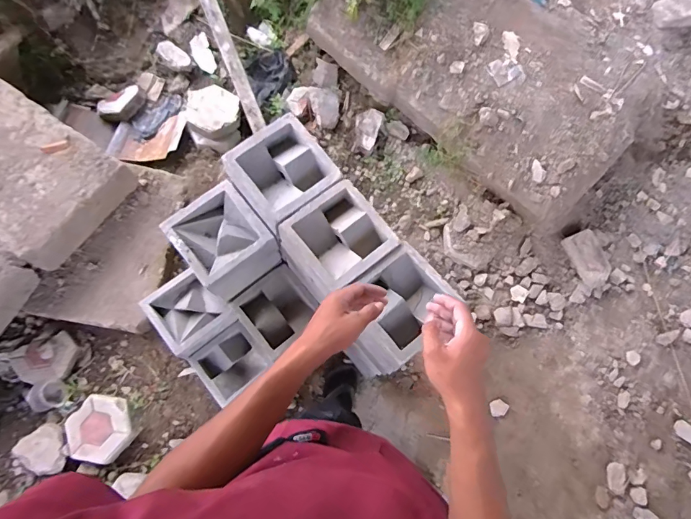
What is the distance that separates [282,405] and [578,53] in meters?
1.642

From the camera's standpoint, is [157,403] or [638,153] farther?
[638,153]

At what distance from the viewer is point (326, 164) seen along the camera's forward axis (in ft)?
3.262

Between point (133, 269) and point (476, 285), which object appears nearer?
point (133, 269)

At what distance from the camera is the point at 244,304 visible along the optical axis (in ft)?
3.895

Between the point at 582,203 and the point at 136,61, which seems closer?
the point at 582,203

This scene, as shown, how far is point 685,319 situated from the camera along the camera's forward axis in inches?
61.68

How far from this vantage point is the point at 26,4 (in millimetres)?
1689

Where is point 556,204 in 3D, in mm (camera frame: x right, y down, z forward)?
(744, -194, 1488)

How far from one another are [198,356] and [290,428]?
84.3 cm

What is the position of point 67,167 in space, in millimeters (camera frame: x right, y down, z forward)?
(-897, -297, 1357)

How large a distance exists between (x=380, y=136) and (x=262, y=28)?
2.217 ft

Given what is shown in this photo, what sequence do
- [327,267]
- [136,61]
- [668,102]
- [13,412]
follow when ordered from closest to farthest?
[327,267]
[13,412]
[668,102]
[136,61]

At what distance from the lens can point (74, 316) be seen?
143.0 cm

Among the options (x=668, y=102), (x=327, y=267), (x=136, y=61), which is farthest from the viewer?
(x=136, y=61)

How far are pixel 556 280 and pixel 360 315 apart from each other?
133.2 centimetres

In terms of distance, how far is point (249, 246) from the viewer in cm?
102.6

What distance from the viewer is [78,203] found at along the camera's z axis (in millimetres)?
1342

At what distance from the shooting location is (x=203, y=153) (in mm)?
1681

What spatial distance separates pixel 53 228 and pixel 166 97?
0.769m

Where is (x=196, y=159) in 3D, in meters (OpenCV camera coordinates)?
(-0.595, -0.399, 1.685)

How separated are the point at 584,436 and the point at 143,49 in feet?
7.488

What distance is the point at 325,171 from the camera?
99.5cm
